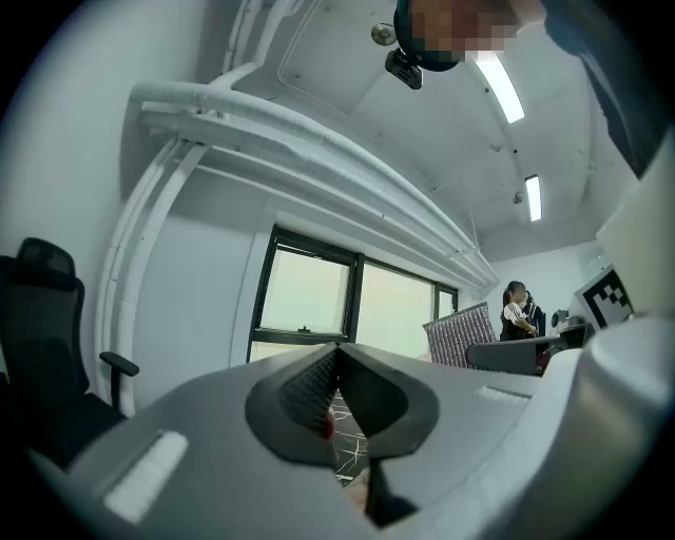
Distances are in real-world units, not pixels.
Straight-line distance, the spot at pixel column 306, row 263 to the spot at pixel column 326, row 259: 0.19 m.
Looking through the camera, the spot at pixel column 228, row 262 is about 0.85 m away.
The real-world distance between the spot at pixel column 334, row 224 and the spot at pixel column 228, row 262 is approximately 0.83 m.
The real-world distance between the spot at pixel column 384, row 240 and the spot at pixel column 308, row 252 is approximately 0.75 m.
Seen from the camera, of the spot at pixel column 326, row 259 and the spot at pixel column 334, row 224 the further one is the spot at pixel column 326, row 259.
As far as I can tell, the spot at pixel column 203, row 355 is 0.68 m from the camera.
